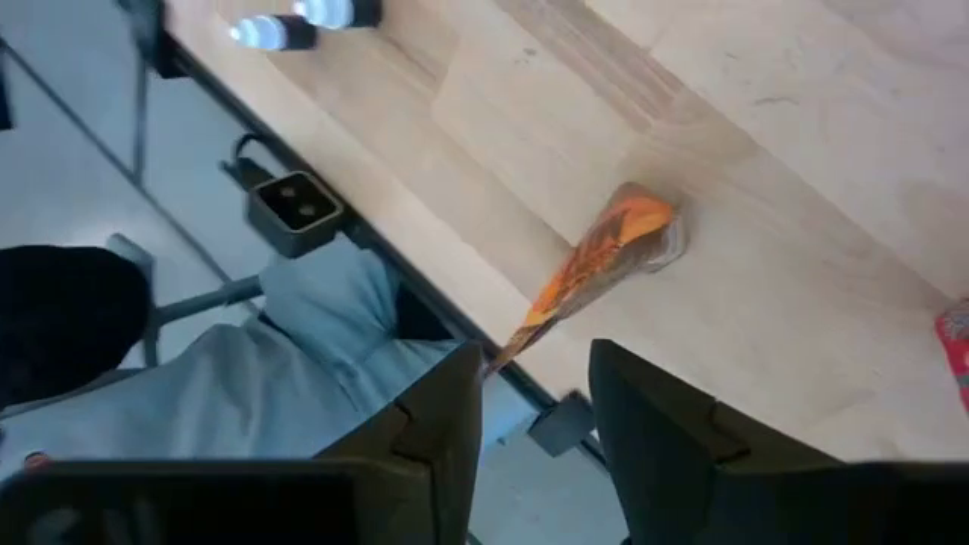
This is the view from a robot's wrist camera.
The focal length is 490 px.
1. the move, not forward, that aims the claw at the small bottle at (277, 32)? Give it in centimeters. No need to be exact. Tell me briefly.
Move 13 centimeters left and 9 centimeters up to align with the small bottle at (277, 32).
2. How far into the scene is the small bottle at (277, 32), counting from the camera? Give it in centimeters. No need to be exact. Tell me briefly.
Maybe 26 centimeters.
